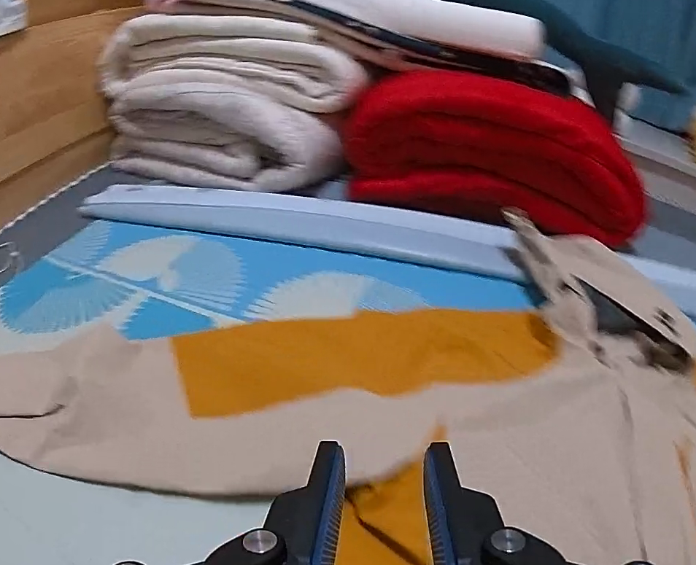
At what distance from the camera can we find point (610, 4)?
4.468 feet

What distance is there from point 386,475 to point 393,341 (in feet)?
0.62

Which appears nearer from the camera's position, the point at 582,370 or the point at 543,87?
the point at 582,370

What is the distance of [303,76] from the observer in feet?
2.63

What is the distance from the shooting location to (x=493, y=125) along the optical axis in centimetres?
69.4

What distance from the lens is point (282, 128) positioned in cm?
77.6

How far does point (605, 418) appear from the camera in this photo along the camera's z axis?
1.369 feet

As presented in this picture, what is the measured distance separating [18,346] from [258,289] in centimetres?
35.8

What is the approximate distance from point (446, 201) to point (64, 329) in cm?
66.4

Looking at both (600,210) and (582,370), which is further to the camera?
(600,210)

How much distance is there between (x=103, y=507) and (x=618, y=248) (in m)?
0.94

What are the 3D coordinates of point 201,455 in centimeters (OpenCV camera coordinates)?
(-13.8, 15.5, 37.7)

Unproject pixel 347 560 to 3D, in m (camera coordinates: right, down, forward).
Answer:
(-0.004, 0.214, 0.301)

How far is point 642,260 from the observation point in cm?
73.5

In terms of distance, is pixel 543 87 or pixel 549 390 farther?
pixel 543 87

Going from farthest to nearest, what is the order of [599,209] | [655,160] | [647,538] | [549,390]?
[655,160], [599,209], [549,390], [647,538]

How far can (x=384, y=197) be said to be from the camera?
0.82 metres

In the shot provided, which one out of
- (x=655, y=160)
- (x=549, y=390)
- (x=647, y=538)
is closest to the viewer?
(x=647, y=538)

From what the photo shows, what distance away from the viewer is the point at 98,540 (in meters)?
0.30

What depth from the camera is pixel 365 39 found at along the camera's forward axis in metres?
0.78

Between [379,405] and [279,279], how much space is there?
11.29 inches

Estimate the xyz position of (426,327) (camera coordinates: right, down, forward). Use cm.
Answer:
(9.4, 5.4, 53.4)

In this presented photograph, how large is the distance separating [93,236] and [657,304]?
0.94 m
